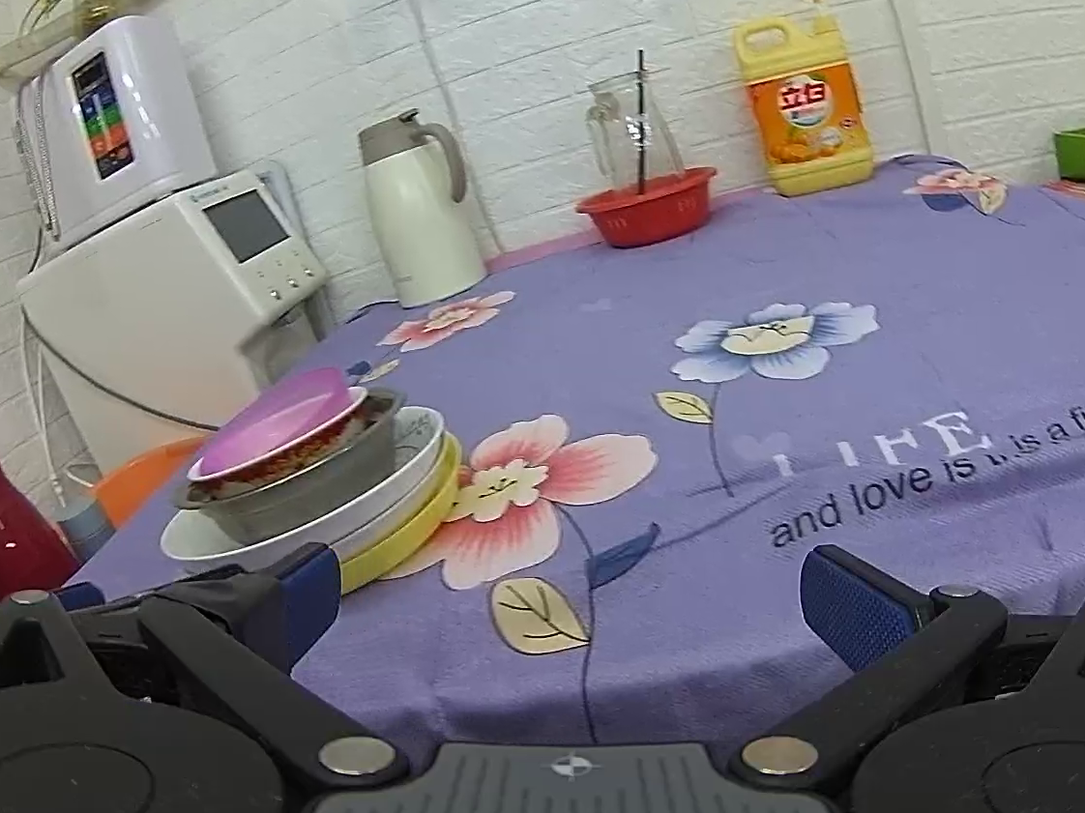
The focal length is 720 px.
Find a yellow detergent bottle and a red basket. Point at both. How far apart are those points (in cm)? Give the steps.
Yellow detergent bottle: pixel (802, 83), depth ≈ 81.8 cm
Red basket: pixel (672, 205), depth ≈ 82.8 cm
Difference across the image ≈ 23.5 cm
Depth difference = 82.8 - 81.8 = 1.0 cm
Distance = √(difference across the image² + depth difference²) = √(23.5² + 1.0²) = 23.5 cm
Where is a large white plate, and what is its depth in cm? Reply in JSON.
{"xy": [366, 519], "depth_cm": 31.6}
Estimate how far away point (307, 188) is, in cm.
104.5
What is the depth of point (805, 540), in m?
0.255
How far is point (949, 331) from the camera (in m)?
0.381
